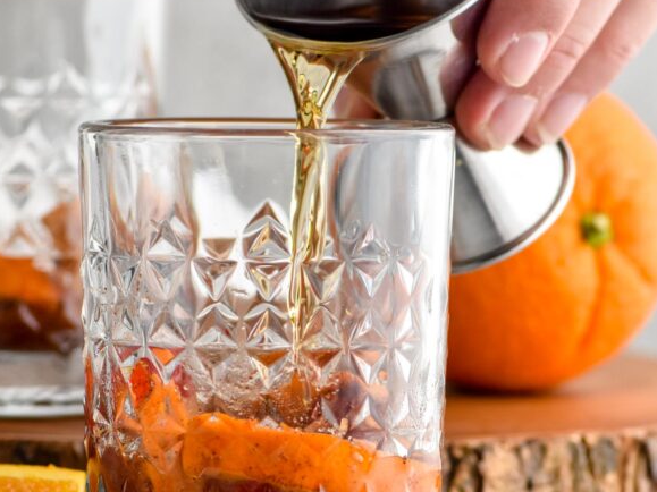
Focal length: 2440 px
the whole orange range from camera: 662 mm
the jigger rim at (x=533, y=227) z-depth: 585 mm
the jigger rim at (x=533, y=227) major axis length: 40 mm
